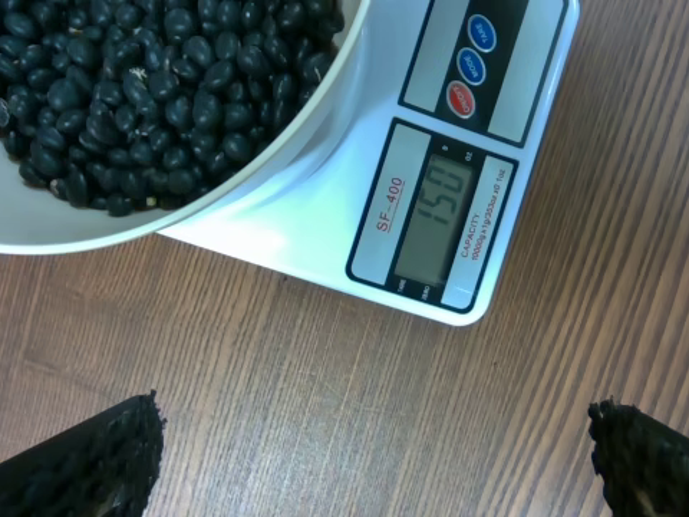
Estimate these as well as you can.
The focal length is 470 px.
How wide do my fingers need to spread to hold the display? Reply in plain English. Best guess: 2.0 cm.
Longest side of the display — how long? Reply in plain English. I make the display about 5.1 cm.
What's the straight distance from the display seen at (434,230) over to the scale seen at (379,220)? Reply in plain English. I'd say 2.3 cm.
